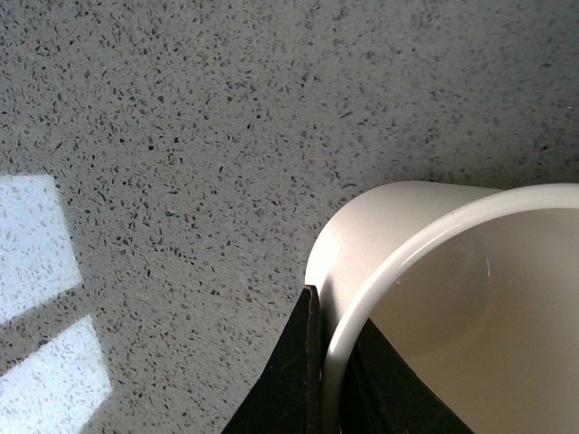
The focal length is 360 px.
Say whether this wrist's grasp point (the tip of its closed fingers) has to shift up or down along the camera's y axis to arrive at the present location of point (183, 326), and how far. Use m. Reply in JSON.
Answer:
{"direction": "down", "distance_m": 0.028}

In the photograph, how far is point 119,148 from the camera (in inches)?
6.18

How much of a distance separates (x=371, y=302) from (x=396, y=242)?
0.012 metres

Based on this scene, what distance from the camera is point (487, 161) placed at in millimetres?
164

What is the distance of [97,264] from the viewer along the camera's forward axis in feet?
0.536

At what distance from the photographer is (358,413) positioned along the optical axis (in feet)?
0.213

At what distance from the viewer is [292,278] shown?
167mm

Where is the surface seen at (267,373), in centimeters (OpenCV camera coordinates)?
(-0.4, 2.8, 6.7)

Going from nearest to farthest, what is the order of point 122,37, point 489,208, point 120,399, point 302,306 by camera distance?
point 489,208 → point 302,306 → point 122,37 → point 120,399

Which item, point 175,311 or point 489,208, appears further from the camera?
point 175,311

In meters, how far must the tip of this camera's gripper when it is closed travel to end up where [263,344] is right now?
0.081

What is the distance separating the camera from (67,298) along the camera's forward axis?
0.165 metres

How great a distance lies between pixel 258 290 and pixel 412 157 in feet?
0.304

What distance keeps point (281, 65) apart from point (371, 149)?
5.4cm

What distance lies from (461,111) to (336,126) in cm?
5.7

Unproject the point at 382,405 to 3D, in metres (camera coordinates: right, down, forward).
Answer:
(0.016, 0.031, 0.060)

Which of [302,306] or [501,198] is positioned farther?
[302,306]

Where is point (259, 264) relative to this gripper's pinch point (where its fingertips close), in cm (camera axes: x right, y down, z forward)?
(-2.2, -0.2, 6.4)

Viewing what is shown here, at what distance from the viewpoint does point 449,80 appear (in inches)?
6.27

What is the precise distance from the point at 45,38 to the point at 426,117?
16.7 cm

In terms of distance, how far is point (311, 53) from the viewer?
0.156 metres

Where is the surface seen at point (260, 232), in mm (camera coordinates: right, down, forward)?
(-13, 5, 164)

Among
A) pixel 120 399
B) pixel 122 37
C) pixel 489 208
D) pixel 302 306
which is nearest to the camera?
pixel 489 208

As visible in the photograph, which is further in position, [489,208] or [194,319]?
[194,319]

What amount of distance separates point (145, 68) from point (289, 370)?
142 mm

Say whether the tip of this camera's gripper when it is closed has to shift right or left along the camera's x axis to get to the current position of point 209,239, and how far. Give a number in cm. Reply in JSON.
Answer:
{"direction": "left", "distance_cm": 4.5}

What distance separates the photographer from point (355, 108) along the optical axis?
15.9 centimetres
